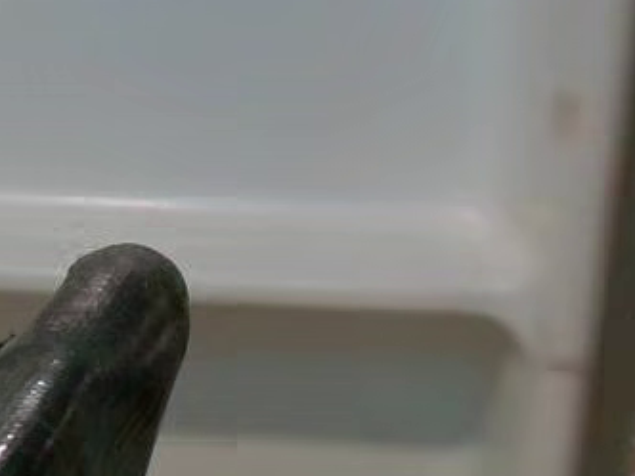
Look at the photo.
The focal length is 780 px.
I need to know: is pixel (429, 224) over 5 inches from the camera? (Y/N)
Y
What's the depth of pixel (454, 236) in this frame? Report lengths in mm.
281 millimetres
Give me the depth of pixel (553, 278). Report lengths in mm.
234 millimetres
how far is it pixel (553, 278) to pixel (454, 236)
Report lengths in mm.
54 millimetres
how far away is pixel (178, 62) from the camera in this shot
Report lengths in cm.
27.7 centimetres
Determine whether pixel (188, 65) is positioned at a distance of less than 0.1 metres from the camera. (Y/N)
N
